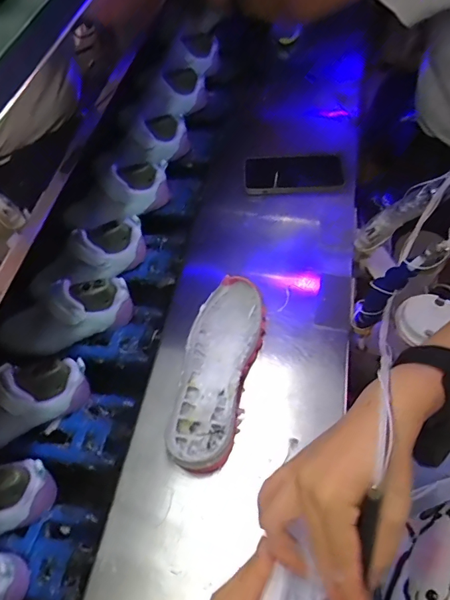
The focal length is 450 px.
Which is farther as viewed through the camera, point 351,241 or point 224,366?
point 351,241

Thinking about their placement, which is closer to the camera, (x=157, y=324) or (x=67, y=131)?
(x=157, y=324)

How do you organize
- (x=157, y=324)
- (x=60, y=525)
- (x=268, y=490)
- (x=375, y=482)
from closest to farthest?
(x=375, y=482) < (x=268, y=490) < (x=60, y=525) < (x=157, y=324)

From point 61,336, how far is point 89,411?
10.8cm

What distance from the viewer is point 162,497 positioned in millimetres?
486

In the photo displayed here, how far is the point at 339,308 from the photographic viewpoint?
0.594m

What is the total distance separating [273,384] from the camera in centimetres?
54.4

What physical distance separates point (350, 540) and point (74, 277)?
1.728ft

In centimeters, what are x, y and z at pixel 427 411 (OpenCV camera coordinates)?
(14.7, 8.1, 32.5)

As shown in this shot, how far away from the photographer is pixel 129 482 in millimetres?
491

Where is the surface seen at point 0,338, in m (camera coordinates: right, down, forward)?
(-0.322, 0.056, 0.639)

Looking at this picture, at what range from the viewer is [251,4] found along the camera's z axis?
1.036m

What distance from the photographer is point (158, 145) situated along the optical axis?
2.624 feet

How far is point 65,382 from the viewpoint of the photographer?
56.7 cm

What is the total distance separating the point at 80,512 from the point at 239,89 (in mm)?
994

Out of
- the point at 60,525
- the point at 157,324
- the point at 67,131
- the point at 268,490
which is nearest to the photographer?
the point at 268,490

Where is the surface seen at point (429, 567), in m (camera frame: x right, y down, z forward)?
(0.191, 0.250, 0.417)

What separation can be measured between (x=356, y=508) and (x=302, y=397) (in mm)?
245

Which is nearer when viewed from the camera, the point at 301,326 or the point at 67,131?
the point at 301,326

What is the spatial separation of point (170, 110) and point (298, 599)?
0.854m

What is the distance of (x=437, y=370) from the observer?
33.2 centimetres

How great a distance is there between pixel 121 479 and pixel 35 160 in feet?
2.235

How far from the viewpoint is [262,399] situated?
1.759 feet
